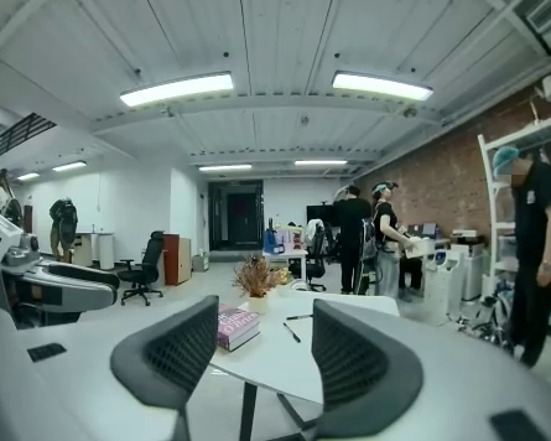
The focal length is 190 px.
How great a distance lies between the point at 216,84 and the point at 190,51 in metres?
0.54

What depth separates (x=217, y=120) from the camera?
2767mm

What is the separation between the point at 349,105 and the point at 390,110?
66.8 cm

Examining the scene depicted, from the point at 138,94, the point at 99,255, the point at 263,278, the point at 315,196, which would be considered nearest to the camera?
the point at 263,278

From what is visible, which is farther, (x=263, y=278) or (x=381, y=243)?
(x=381, y=243)

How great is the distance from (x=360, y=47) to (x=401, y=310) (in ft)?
9.96

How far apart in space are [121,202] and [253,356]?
14.135 ft

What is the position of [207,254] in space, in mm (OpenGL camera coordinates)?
(-1719, -879, -4540)

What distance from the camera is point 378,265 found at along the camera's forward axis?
1803mm

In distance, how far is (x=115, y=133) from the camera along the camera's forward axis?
255.4 cm

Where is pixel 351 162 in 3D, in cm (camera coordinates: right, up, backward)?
(202.3, 151.1, -470.1)

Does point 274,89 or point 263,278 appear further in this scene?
point 274,89

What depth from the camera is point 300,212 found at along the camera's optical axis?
5.06 metres

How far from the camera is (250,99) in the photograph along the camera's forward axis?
218.7 centimetres

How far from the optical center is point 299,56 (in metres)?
1.57

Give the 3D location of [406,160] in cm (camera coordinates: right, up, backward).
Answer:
(281.9, 124.4, -347.6)

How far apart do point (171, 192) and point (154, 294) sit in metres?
1.96

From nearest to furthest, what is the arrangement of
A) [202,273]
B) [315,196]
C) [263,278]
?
[263,278]
[202,273]
[315,196]

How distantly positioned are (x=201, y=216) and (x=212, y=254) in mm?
1142

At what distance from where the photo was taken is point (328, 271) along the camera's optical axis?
4164 millimetres

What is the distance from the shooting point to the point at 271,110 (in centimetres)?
261.8

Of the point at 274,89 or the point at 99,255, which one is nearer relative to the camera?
the point at 274,89

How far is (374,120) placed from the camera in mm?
2856
